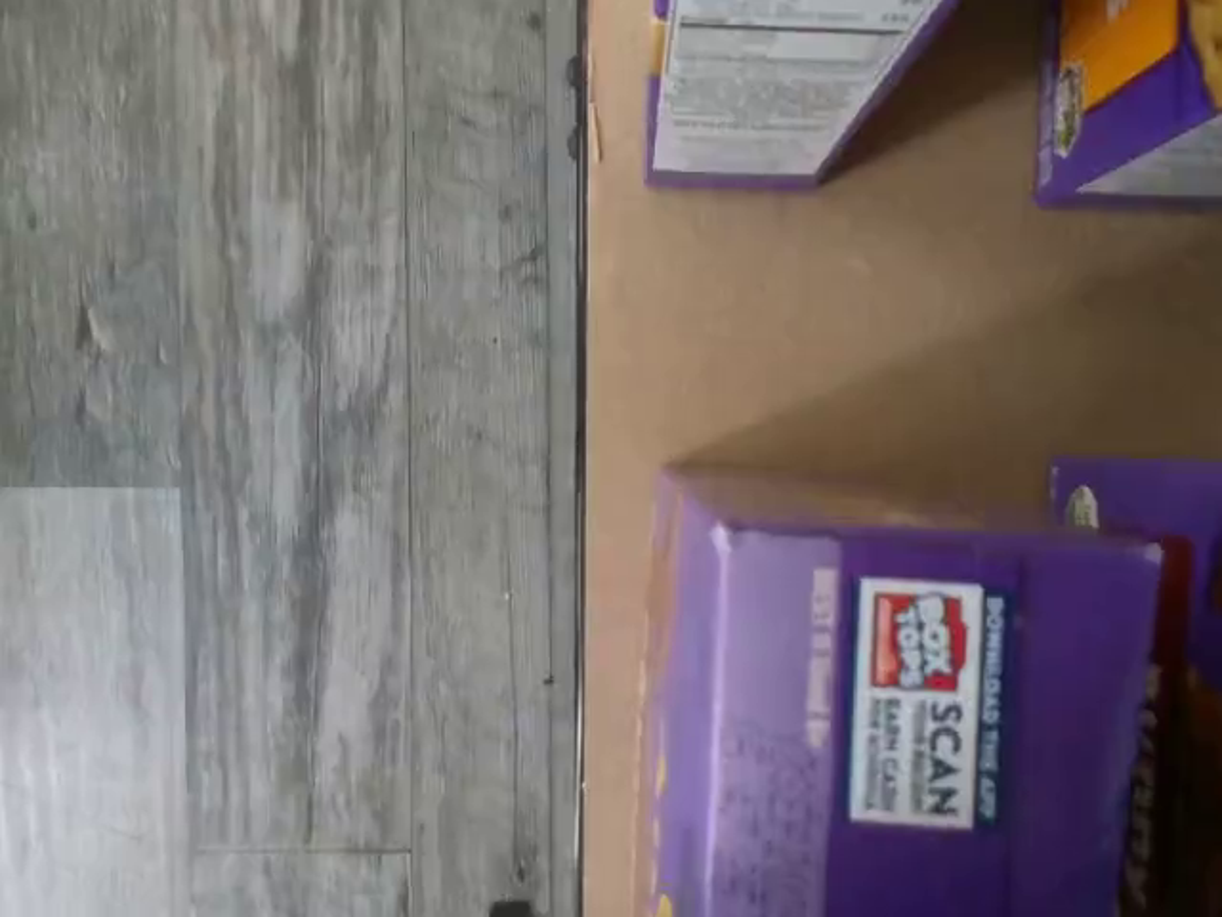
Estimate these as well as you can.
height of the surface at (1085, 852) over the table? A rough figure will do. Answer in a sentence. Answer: Its height is 200 millimeters.
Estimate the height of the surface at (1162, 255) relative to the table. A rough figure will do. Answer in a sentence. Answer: Its height is 0 millimeters.
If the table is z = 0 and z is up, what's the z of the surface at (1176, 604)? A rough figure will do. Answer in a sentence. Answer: It's 79 millimeters up.
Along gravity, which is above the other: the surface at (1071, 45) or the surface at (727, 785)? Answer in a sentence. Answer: The surface at (727, 785) is higher.
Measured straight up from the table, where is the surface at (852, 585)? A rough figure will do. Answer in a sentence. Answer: Its height is 200 millimeters.
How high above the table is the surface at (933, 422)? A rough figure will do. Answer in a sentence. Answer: It's 0 millimeters up.
